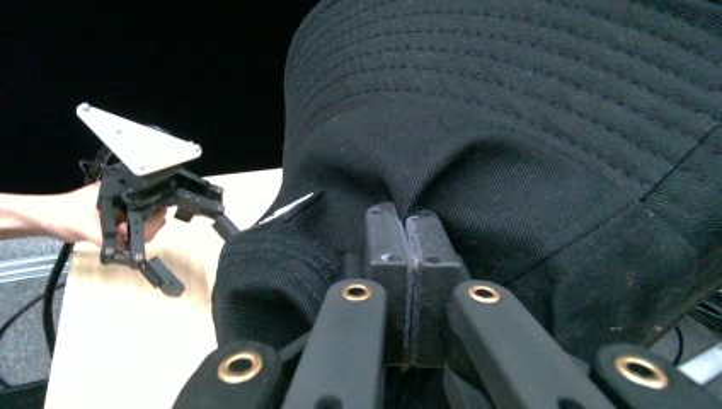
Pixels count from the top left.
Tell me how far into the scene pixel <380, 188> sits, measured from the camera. about 11.6cm
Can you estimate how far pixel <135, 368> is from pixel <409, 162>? about 38.3cm
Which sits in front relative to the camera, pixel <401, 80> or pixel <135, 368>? pixel <401, 80>
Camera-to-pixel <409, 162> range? about 10.6cm
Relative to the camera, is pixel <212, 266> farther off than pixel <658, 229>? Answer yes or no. yes
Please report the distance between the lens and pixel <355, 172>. about 12.3cm
